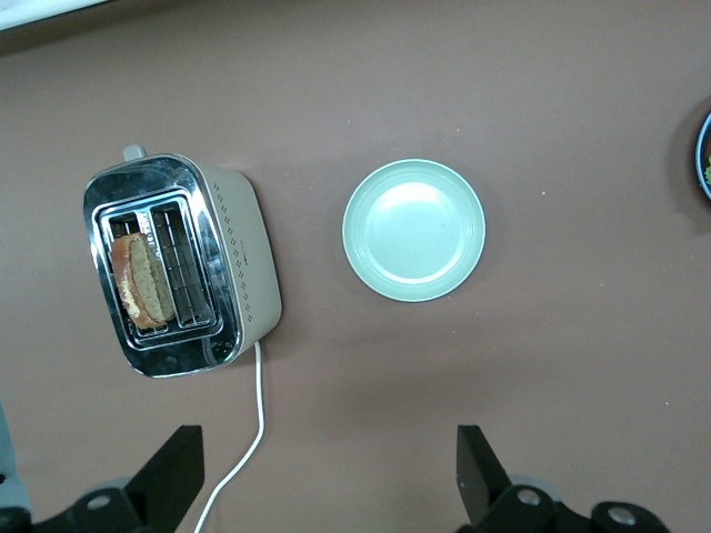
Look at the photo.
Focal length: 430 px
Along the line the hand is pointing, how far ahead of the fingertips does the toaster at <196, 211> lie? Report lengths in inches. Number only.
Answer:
12.3
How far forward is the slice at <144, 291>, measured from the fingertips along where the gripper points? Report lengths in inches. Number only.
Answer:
11.5
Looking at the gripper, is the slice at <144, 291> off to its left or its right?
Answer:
left
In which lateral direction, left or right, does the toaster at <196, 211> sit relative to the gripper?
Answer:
left
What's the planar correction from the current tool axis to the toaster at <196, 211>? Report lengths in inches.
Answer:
left 6.6, then up 4.0
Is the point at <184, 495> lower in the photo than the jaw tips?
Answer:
yes
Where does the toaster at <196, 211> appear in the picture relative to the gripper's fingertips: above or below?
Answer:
above
